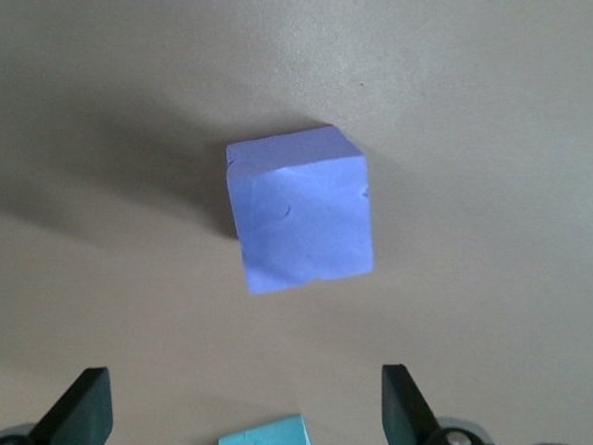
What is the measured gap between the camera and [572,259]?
0.311 meters

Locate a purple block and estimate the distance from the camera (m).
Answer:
(301, 208), 0.205 m

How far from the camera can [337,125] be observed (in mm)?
249

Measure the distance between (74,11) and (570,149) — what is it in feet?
0.922

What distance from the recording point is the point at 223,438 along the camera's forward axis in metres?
0.324

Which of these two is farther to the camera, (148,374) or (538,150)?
(148,374)

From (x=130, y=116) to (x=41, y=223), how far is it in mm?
78

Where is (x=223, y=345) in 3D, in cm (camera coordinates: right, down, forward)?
(-4.7, 7.8, 29.5)

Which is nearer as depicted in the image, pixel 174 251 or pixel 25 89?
pixel 25 89

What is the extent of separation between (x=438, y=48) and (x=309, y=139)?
85 millimetres

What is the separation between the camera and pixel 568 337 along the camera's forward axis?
0.339 meters

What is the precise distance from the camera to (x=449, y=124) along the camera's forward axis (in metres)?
0.258

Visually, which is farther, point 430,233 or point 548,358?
point 548,358

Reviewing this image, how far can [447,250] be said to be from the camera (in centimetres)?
29.2

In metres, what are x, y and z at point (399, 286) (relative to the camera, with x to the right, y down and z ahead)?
(0.065, 0.040, 0.298)

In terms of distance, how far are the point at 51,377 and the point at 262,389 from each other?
134 millimetres

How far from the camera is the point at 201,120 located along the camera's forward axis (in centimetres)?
23.5

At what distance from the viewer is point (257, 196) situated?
200 millimetres
